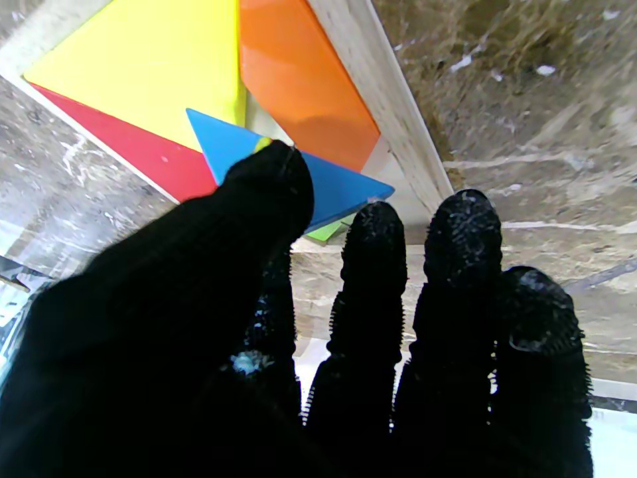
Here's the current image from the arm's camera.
Is an orange triangle in the frame? (Y/N)
Y.
Depth to the spot at pixel (480,203), please. Give it in cm.
About 9.9cm.
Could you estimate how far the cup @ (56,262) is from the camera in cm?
Not visible.
